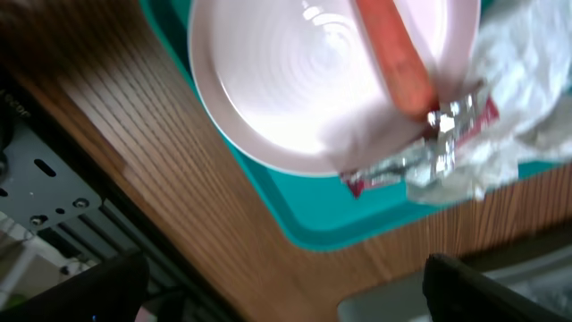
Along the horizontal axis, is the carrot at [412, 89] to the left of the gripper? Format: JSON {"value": false}
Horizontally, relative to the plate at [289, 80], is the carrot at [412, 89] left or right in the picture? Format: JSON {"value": "right"}
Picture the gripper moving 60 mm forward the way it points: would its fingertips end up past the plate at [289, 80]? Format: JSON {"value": false}
